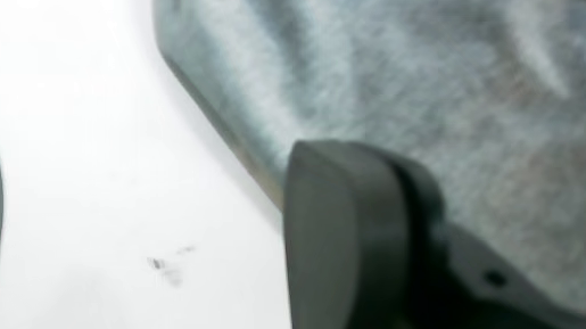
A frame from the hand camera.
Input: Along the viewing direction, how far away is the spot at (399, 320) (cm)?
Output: 8.5
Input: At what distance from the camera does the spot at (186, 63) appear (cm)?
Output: 25.4
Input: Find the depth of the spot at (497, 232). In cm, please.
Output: 22.7
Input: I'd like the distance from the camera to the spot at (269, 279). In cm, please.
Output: 21.3
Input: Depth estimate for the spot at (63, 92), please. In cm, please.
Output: 24.1
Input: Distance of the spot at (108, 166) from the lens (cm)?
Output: 22.6
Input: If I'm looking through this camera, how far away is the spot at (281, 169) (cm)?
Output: 22.9
